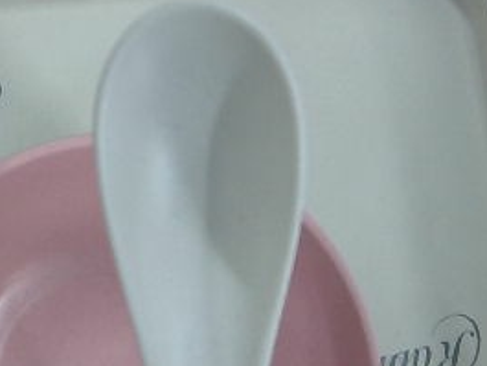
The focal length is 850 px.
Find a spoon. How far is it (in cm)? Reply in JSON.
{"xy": [199, 137], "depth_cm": 17.2}
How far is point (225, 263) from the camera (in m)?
0.161
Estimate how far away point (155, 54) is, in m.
0.177
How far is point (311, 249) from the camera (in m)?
0.227
